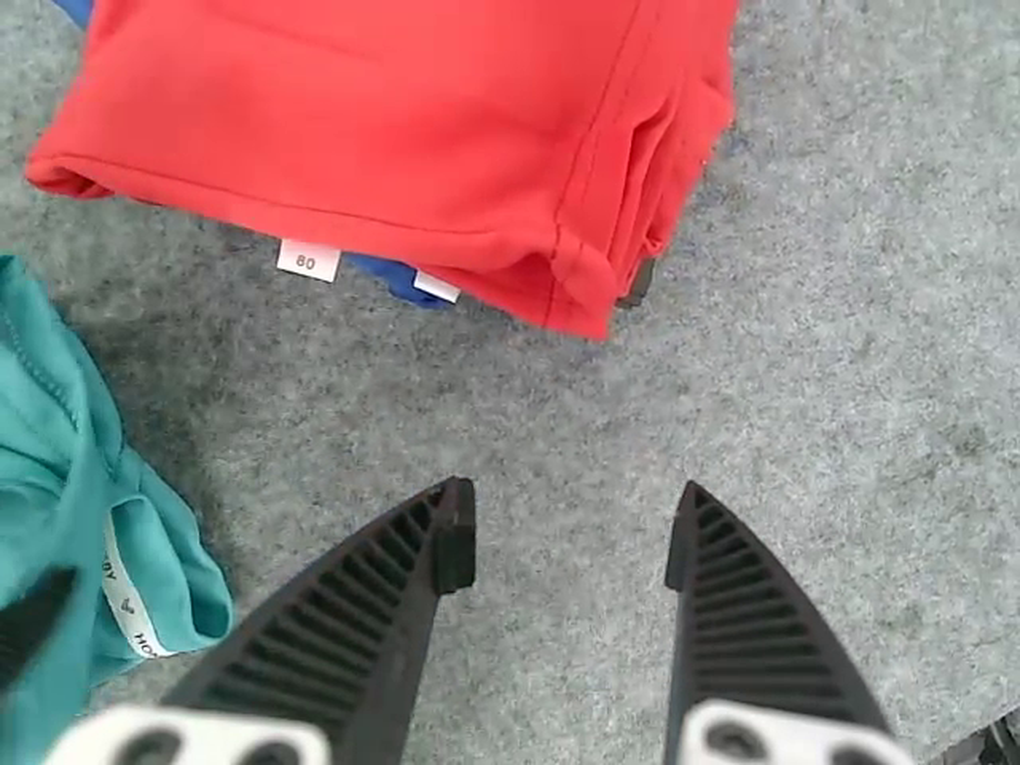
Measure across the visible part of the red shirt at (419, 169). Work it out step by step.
Physical size ~ 17.9 cm
Edge pixels: (26, 169), (702, 169)
Size in pixels = 702 - 26 = 676 px
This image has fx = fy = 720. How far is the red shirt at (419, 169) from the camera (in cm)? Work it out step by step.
Depth = focal length * physical size / size in pixels = 720 * 17.9 / 676 = 19.1 cm
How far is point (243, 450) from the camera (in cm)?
24.6
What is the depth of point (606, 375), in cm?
25.7
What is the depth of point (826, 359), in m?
0.265
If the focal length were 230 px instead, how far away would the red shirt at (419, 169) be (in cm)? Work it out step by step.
Depth = focal length * physical size / size in pixels = 230 * 17.9 / 676 = 6.1 cm
